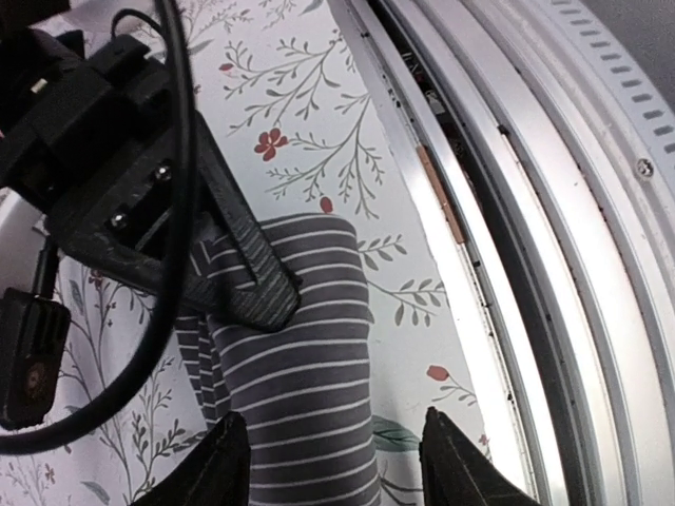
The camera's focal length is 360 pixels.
| pixel [77, 471] depth value | 6.0 inches |
| distance from camera to pixel [43, 72] | 4.1 inches |
| est. distance pixel [327, 458] to pixel [529, 235] | 4.7 inches |
| camera depth of pixel [529, 235] | 5.5 inches |
| pixel [32, 296] z distance from camera | 4.0 inches |
| sensor-to-pixel [394, 441] distance | 5.0 inches |
| depth of pixel [285, 359] | 4.2 inches |
